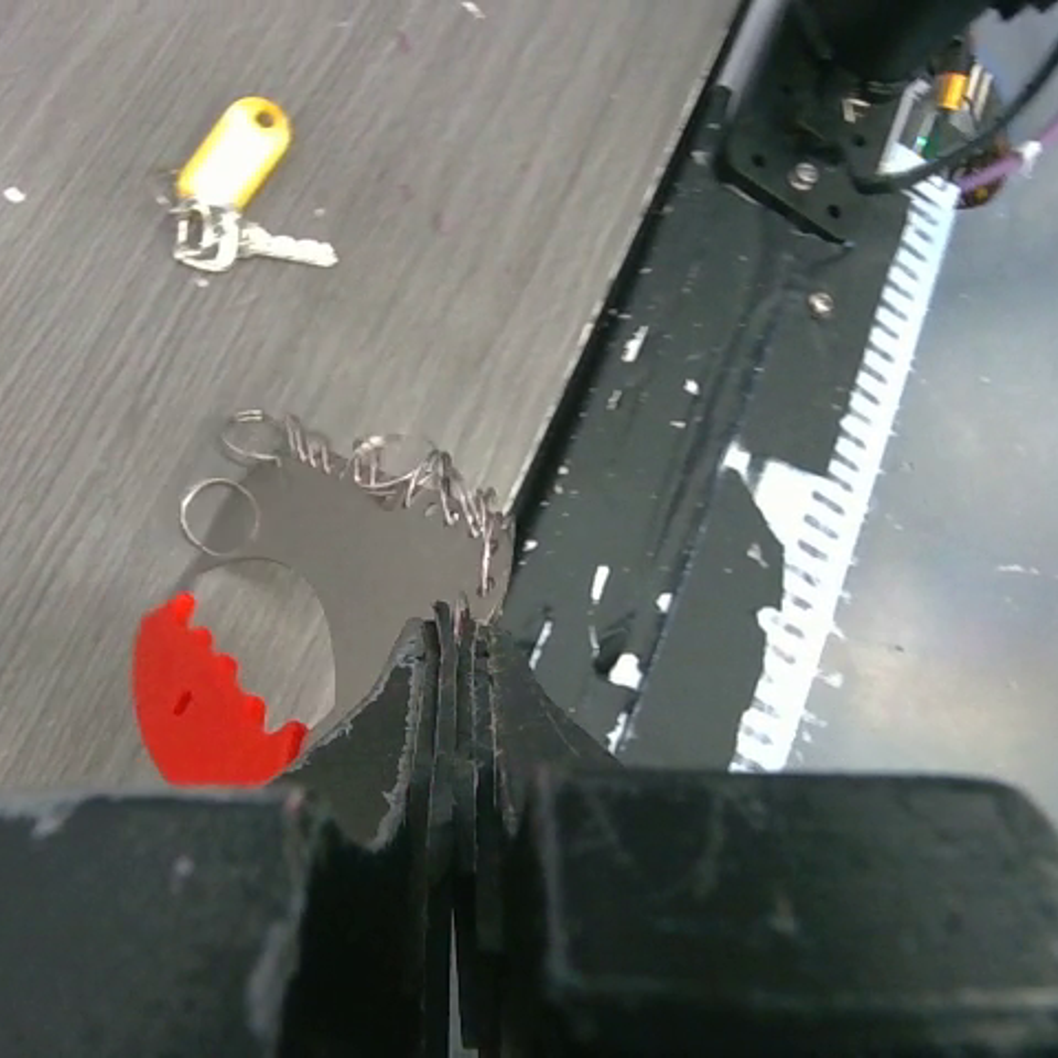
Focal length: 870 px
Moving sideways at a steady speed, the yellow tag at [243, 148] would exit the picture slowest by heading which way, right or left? right
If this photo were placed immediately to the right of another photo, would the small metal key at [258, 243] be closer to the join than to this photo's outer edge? yes
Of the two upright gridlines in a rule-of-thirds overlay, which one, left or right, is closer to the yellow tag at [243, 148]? left
